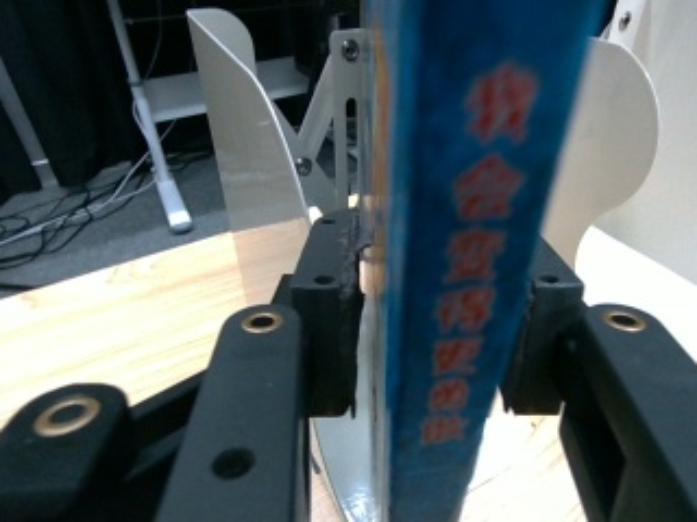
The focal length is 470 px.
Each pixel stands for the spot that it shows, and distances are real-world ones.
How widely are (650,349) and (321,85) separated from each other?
0.198 metres

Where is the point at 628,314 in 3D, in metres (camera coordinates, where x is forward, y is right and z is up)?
(0.074, 0.046, -0.009)

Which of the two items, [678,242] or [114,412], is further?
[678,242]

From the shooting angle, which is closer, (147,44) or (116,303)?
(116,303)

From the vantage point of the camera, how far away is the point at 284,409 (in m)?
0.058

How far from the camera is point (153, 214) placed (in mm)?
1712

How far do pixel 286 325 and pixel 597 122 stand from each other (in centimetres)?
22.6

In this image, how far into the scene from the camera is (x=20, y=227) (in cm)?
166.8

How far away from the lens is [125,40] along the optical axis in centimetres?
150.2

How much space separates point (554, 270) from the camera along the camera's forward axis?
82 mm

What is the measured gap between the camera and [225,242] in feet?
1.200

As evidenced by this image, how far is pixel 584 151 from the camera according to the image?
24.6cm

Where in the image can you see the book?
[469,251]

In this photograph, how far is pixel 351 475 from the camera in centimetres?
20.5

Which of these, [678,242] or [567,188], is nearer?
[567,188]

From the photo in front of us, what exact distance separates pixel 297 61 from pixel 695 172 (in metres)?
1.754

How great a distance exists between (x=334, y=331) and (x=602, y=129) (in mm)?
218

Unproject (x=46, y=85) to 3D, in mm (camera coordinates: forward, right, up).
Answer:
(1679, -1019, 595)
